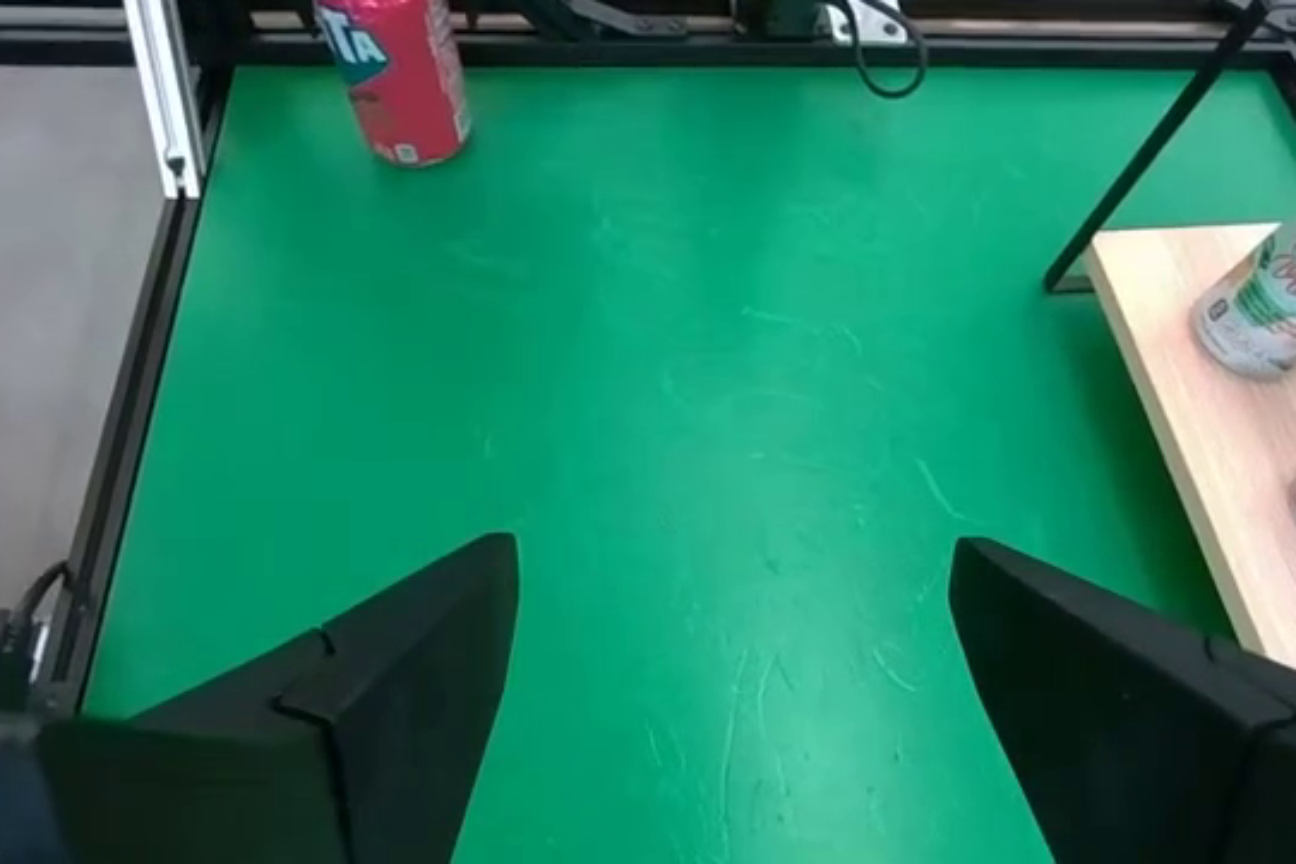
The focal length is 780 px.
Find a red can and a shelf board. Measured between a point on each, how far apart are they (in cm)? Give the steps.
Red can: at (392, 87), depth ≈ 40.6 cm
Shelf board: at (1201, 411), depth ≈ 37.7 cm
Offset in the image plane ≈ 44.2 cm
Depth offset = 40.6 - 37.7 = 2.9 cm
Straight-line distance = √(offset in the image plane² + depth offset²) = √(44.2² + 2.9²) = 44.3 cm
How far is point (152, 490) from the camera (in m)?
0.37
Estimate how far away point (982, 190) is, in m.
0.49
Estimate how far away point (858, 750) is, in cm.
34.2
